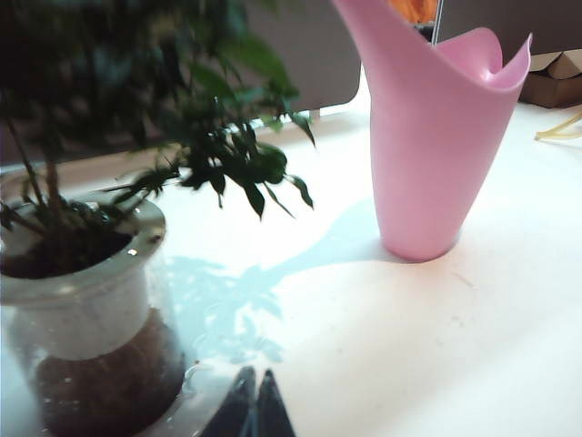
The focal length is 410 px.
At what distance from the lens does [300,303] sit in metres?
0.393

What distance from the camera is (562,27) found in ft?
3.385

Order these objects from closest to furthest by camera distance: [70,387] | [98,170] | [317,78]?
[70,387]
[98,170]
[317,78]

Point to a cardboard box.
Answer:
(556, 78)

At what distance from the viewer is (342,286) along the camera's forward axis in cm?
41.5

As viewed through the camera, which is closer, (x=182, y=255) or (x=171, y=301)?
(x=171, y=301)

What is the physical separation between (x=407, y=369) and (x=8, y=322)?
27.6 centimetres

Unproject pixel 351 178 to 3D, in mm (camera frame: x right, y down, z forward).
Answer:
(79, -61, 619)

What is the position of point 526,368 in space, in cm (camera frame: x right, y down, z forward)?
(18.2, 11.8, 33.1)

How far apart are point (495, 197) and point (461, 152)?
25.0 cm

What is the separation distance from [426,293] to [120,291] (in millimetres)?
284

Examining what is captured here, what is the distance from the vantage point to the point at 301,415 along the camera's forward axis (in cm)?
29.6

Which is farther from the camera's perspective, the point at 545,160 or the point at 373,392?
the point at 545,160

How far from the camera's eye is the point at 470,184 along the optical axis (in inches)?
15.37

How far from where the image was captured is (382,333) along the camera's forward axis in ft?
1.186

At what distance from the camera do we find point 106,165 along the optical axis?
0.666 metres

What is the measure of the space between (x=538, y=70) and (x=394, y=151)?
0.739 m

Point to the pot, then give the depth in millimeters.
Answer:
(82,309), 226 millimeters

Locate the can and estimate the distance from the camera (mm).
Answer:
(437,154), 361 mm

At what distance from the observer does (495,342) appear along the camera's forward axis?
13.90 inches
